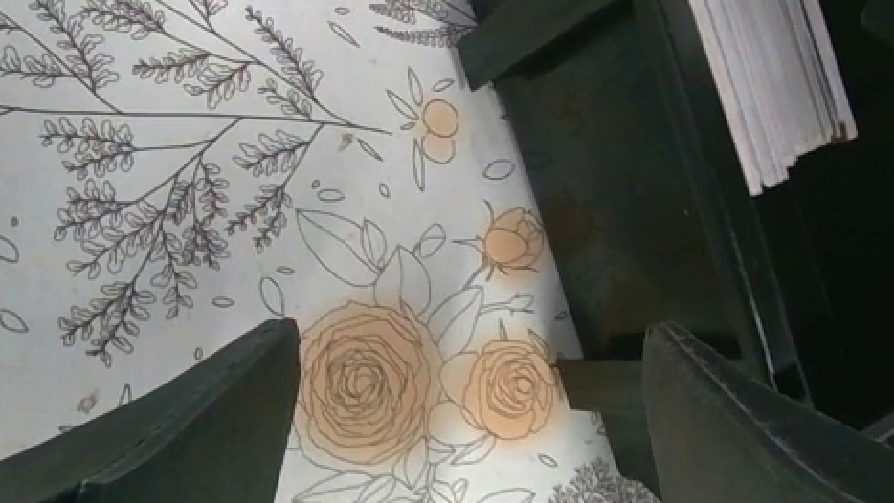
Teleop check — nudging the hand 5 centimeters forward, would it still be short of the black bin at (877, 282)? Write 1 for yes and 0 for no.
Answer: 1
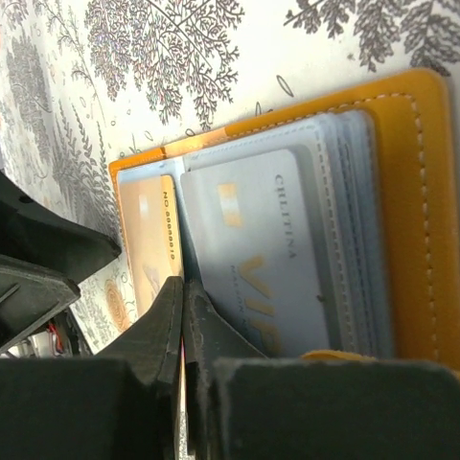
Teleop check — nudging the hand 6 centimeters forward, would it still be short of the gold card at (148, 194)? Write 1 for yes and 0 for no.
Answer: 0
